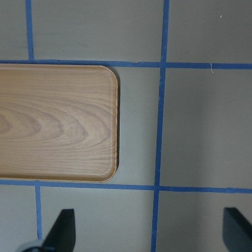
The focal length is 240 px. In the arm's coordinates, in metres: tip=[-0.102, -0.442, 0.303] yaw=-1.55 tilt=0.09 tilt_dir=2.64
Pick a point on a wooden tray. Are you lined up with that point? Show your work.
Wooden tray: pixel (38, 121)
Going straight down, the gripper lands at: (142, 127)
Error right in the image ~ -0.199 m
Error up in the image ~ 0.014 m
Image right, in the arm's axes = (cos(yaw), sin(yaw)) = (cos(-1.55), sin(-1.55)) = (0.021, -1.000)
Image up, in the arm's axes = (-sin(yaw), cos(yaw)) = (1.000, 0.021)
Move = error right * image right + error up * image up = -0.199 * (0.021, -1.000) + 0.014 * (1.000, 0.021) = (0.010, 0.199) m
Target = tip + move = (-0.102, -0.442) + (0.010, 0.199) = (-0.092, -0.243) m
Distance to move = sqrt(0.010**2 + 0.199**2) = 0.199 m
Lined up (within 0.02 m)? 0.199 >= 0.02, so no
